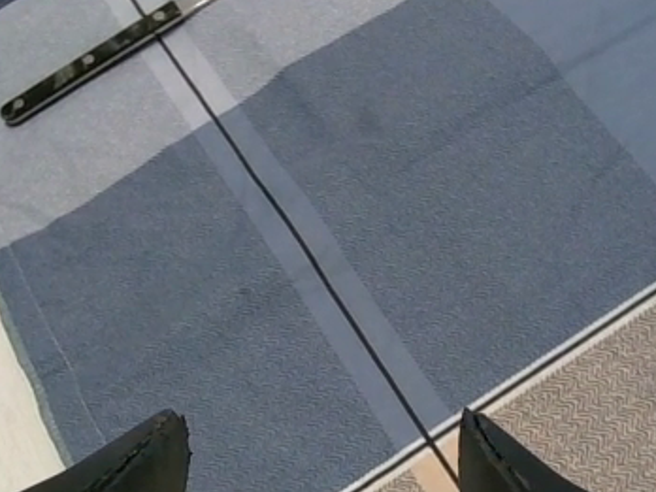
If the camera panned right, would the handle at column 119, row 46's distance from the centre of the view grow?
yes
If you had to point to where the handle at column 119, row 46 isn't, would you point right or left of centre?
right
